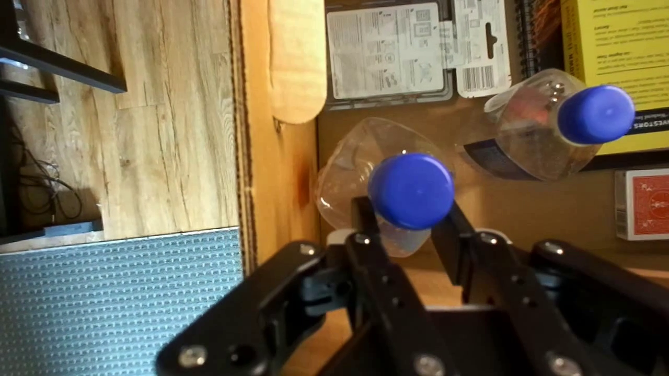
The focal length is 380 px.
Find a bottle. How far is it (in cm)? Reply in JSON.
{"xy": [546, 126], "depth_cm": 22.3}
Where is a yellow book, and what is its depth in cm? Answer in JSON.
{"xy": [614, 29], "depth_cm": 33.0}
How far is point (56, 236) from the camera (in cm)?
124.8
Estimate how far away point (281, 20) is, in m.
0.180
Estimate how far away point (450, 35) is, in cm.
35.3
